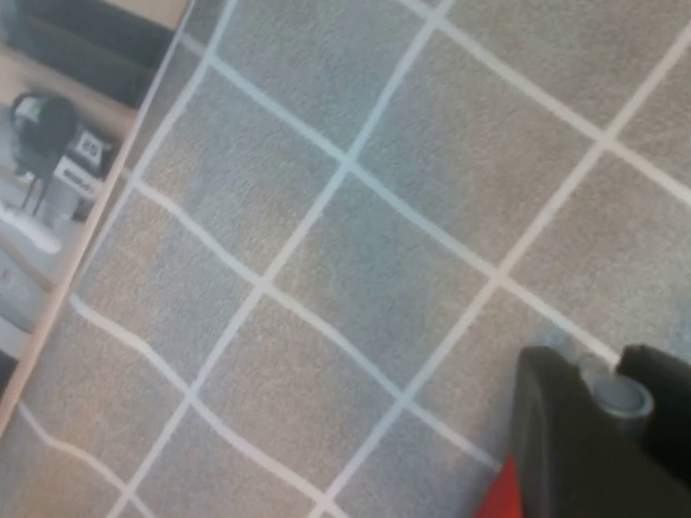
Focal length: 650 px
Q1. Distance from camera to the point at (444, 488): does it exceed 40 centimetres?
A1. no

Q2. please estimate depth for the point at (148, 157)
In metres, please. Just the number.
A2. 0.177

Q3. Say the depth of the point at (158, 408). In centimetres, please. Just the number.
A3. 18.6

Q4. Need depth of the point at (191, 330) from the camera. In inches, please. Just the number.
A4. 7.1

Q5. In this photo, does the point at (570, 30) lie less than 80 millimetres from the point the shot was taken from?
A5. no

